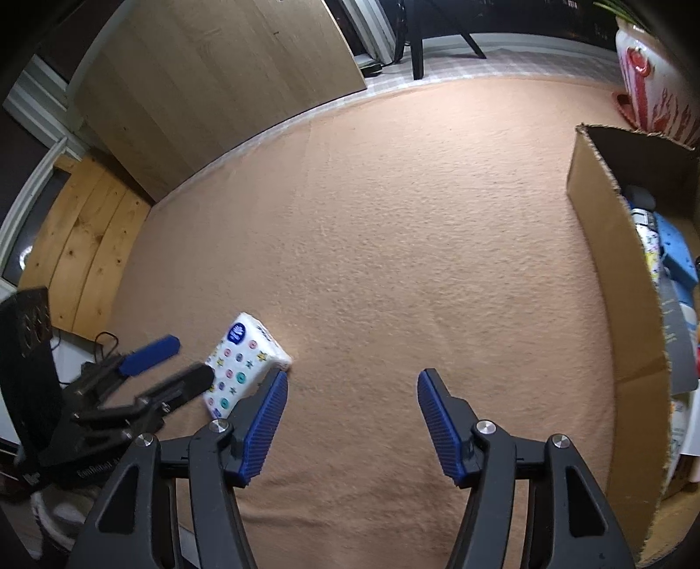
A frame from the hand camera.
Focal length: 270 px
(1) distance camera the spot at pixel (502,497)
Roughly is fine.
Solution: 4 cm
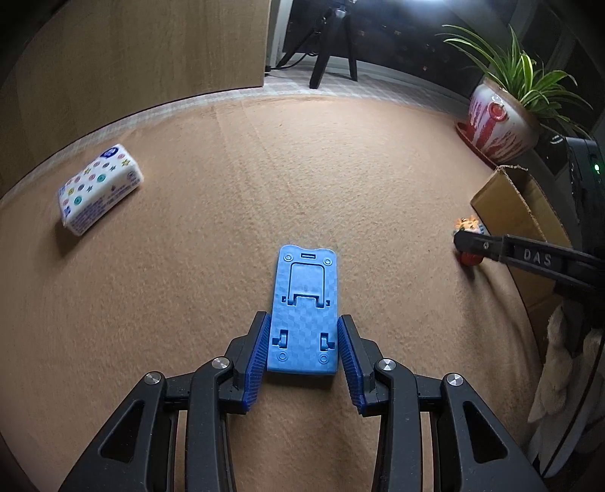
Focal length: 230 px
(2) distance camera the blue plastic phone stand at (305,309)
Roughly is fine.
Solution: 13 cm
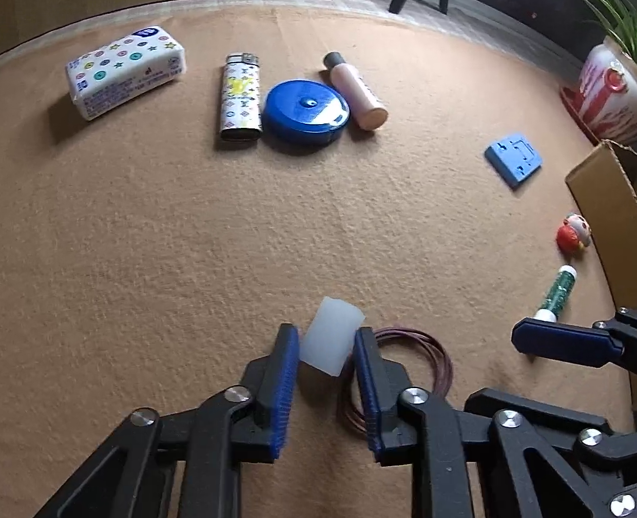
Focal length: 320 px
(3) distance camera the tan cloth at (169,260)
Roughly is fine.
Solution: 13 cm
